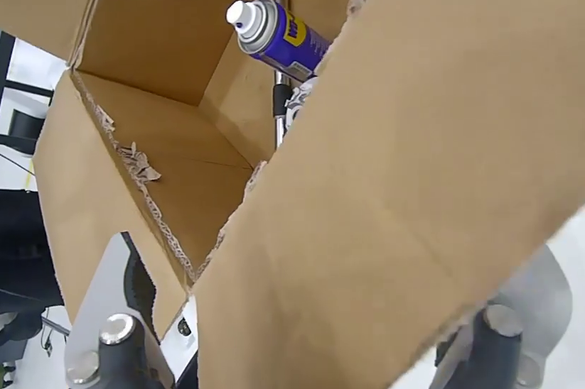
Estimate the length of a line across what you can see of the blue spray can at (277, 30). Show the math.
Physical size ≈ 4.3 cm
Endpoints: (261, 61), (288, 10)
Apparent size = √((288 - 261)² + (61 - 10)²) = 58 px
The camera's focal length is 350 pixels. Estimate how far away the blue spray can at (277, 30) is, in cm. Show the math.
Depth = focal length × physical size / apparent size = 350 × 4.3 / 58 = 25.9 cm
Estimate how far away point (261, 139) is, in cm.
39.7
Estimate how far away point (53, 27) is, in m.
0.329
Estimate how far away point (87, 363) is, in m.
0.077
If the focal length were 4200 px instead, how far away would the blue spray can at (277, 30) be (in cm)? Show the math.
Depth = focal length × physical size / apparent size = 4200 × 4.3 / 58 = 311.4 cm
